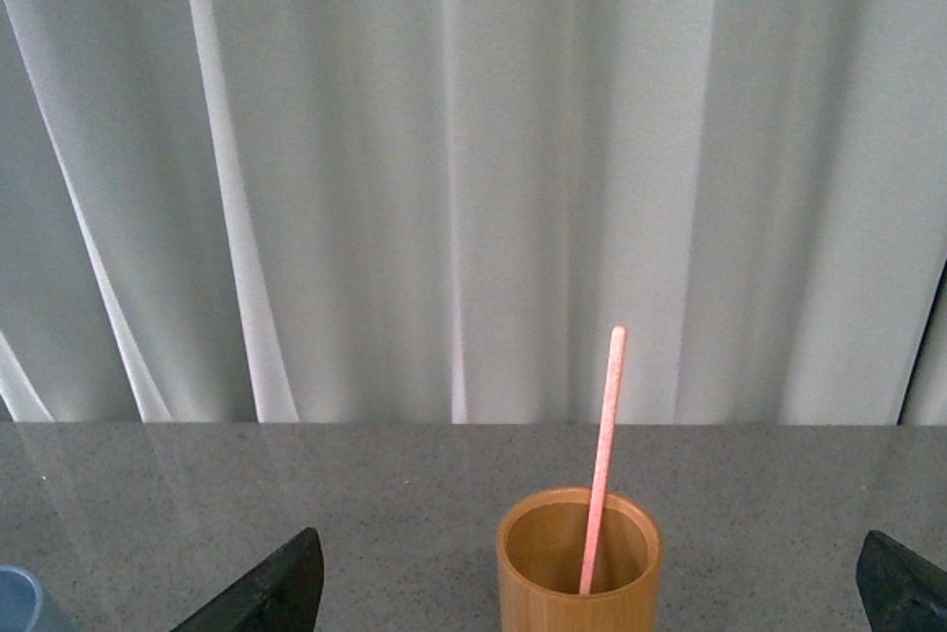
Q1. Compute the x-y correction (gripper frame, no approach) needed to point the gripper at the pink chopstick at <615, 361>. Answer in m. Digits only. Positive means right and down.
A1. (0.039, 0.084)

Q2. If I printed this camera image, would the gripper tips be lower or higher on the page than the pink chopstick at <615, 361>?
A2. lower

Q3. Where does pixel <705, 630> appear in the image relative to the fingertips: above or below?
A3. below

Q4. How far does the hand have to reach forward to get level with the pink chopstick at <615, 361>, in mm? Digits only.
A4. 233

